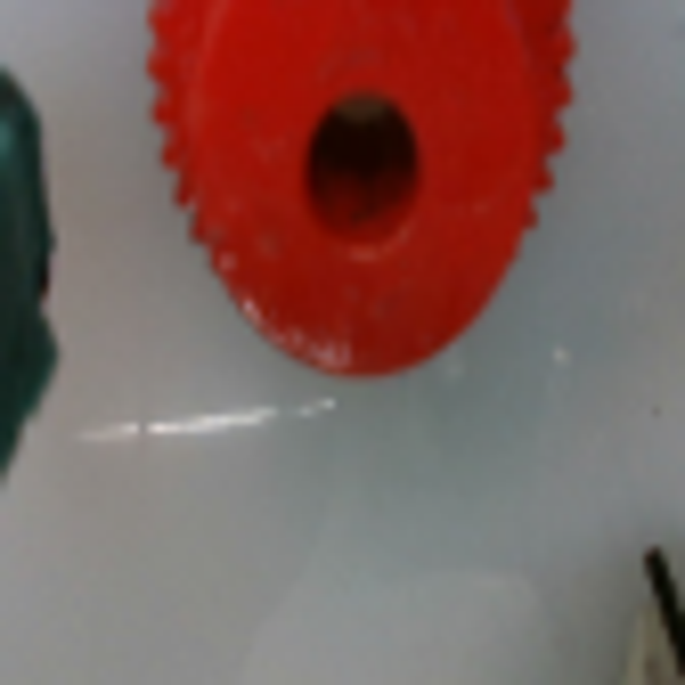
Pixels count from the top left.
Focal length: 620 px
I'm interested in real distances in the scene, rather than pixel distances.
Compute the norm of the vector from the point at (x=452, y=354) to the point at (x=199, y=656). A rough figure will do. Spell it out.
twenty-three centimetres
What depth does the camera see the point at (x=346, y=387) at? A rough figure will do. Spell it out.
thirty centimetres
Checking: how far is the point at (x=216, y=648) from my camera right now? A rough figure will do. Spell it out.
thirty-three centimetres
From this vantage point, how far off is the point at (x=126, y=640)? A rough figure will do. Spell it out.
thirty-two centimetres
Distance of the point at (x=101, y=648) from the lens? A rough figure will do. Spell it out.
thirty-two centimetres
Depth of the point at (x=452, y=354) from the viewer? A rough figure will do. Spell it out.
thirty centimetres
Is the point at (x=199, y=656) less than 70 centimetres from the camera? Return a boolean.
true
